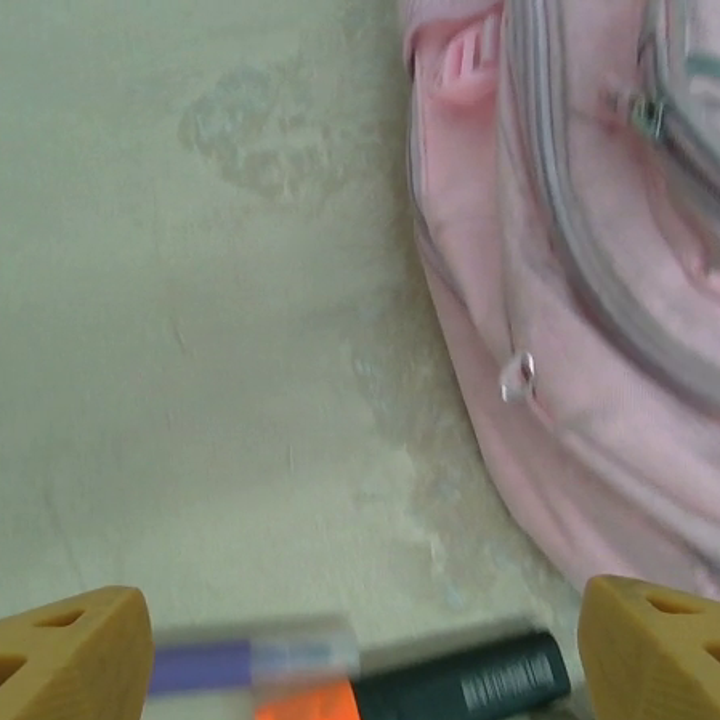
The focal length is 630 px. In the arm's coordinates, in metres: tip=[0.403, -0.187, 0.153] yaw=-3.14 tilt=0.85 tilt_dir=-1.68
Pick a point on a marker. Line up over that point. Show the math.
Marker: pixel (444, 698)
Going straight down, the gripper lands at: (309, 624)
Offset right in the picture ~ 0.044 m
Offset up in the picture ~ -0.022 m
Picture right, in the arm's axes = (cos(yaw), sin(yaw)) = (cos(-3.14), sin(-3.14)) = (-1.000, -0.002)
Picture up, in the arm's axes = (-sin(yaw), cos(yaw)) = (0.002, -1.000)
Move = offset right * picture right + offset up * picture up = 0.044 * (-1.000, -0.002) + (-0.022) * (0.002, -1.000) = (-0.044, 0.022) m
Goal = tip + move = (0.403, -0.187) + (-0.044, 0.022) = (0.359, -0.165) m
Distance to move = sqrt((-0.044)**2 + 0.022**2) = 0.049 m
Lined up before moving (within 0.02 m)? 0.049 >= 0.02, so no
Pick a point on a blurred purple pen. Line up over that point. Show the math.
Blurred purple pen: pixel (225, 663)
Going straight down, the gripper lands at: (309, 624)
Offset right in the picture ~ -0.027 m
Offset up in the picture ~ -0.012 m
Picture right, in the arm's axes = (cos(yaw), sin(yaw)) = (cos(-3.14), sin(-3.14)) = (-1.000, -0.002)
Picture up, in the arm's axes = (-sin(yaw), cos(yaw)) = (0.002, -1.000)
Move = offset right * picture right + offset up * picture up = -0.027 * (-1.000, -0.002) + (-0.012) * (0.002, -1.000) = (0.027, 0.012) m
Goal = tip + move = (0.403, -0.187) + (0.027, 0.012) = (0.430, -0.175) m
Distance to move = sqrt(0.027**2 + 0.012**2) = 0.030 m
Lined up before moving (within 0.02 m)? 0.030 >= 0.02, so no
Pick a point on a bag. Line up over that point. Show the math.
Bag: pixel (682, 289)
Going straight down, the gripper lands at: (309, 624)
Offset right in the picture ~ 0.089 m
Offset up in the picture ~ 0.081 m
Picture right, in the arm's axes = (cos(yaw), sin(yaw)) = (cos(-3.14), sin(-3.14)) = (-1.000, -0.002)
Picture up, in the arm's axes = (-sin(yaw), cos(yaw)) = (0.002, -1.000)
Move = offset right * picture right + offset up * picture up = 0.089 * (-1.000, -0.002) + 0.081 * (0.002, -1.000) = (-0.089, -0.081) m
Goal = tip + move = (0.403, -0.187) + (-0.089, -0.081) = (0.314, -0.268) m
Distance to move = sqrt((-0.089)**2 + (-0.081)**2) = 0.120 m
Lined up before moving (within 0.02 m)? 0.120 >= 0.02, so no
